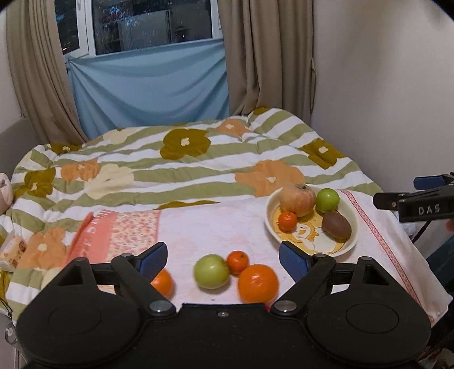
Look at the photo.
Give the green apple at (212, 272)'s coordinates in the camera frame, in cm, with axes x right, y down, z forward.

[-1.6, 10.8, 29.2]

